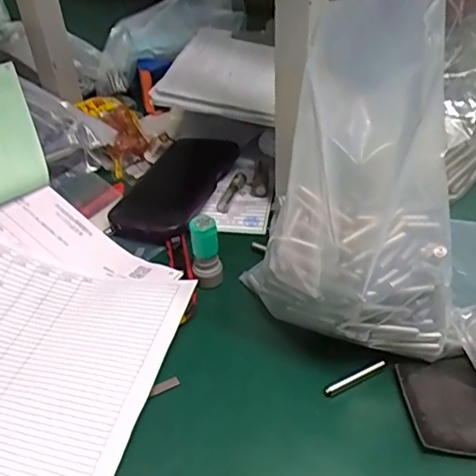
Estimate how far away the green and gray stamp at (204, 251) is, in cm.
43.0
